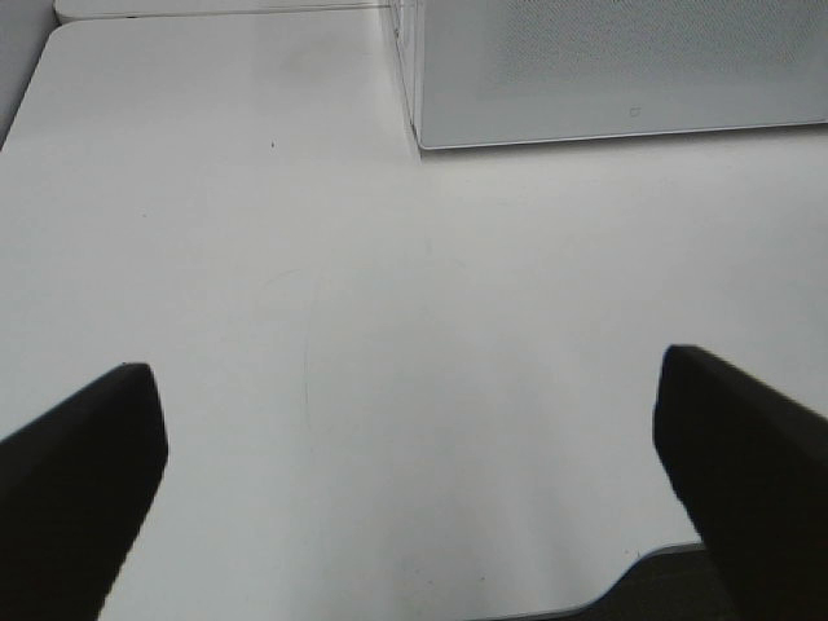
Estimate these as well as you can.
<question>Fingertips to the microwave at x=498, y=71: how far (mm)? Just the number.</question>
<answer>406</answer>
